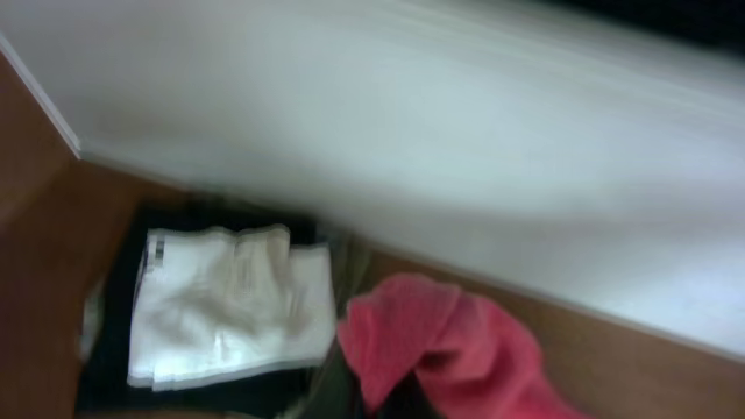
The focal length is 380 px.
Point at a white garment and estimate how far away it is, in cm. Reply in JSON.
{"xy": [234, 319], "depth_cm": 43.2}
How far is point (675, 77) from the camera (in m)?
0.317
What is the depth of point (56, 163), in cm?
60.5
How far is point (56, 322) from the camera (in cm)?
48.2
